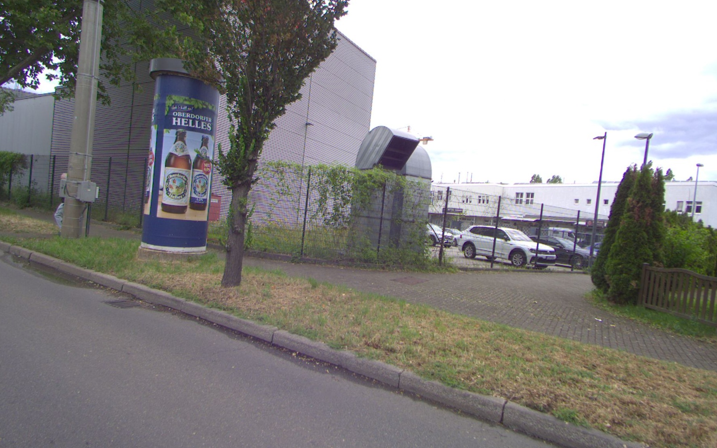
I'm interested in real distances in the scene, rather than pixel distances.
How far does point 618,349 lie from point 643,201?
5266 millimetres

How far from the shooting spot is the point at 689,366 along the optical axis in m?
5.46

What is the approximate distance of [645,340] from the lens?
6.68m

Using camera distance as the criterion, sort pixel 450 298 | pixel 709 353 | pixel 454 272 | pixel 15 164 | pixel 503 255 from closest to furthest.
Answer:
pixel 709 353 < pixel 450 298 < pixel 454 272 < pixel 503 255 < pixel 15 164

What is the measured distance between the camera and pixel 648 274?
30.3ft

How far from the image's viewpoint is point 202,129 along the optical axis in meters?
8.79

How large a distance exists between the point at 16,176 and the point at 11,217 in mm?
9536

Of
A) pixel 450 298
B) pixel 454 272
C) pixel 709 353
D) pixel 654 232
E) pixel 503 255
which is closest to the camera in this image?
pixel 709 353

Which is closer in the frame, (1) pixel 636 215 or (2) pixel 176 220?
(2) pixel 176 220

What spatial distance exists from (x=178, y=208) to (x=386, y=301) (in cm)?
494

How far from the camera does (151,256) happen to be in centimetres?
852

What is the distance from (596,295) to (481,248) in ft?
27.2

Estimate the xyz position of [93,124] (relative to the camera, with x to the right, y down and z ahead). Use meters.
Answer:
(-7.04, -2.55, 10.66)

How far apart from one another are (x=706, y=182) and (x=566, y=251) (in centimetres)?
5038

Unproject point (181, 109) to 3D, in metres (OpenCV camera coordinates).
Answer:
(-3.75, -2.33, 8.51)

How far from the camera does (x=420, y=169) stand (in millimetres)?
13995

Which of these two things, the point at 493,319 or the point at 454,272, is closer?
the point at 493,319

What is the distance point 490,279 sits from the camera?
12433mm

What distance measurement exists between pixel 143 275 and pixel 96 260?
156 centimetres

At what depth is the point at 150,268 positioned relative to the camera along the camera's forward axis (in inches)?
299

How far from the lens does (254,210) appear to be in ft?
22.2

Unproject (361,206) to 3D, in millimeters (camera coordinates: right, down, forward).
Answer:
(101, -484, 11757)

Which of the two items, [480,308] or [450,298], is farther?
[450,298]
